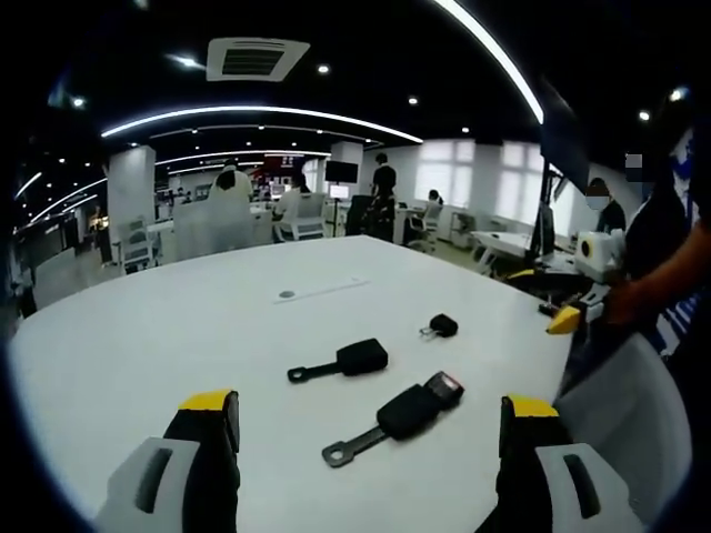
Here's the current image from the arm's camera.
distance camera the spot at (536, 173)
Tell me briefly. The estimated depth of the spot at (536, 173) from the camera is 284.7cm.
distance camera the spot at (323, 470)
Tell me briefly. The estimated depth of the spot at (323, 470) from the camera is 19.9cm.
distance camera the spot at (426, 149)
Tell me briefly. The estimated depth of the spot at (426, 149) from the camera is 445.2cm.
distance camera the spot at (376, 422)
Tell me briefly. The estimated depth of the spot at (376, 422) from the camera is 27.1cm.
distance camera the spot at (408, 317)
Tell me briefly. The estimated depth of the spot at (408, 317) from the camera is 53.3cm.
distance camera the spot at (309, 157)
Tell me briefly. The estimated depth of the spot at (309, 157) from the camera is 522.6cm.
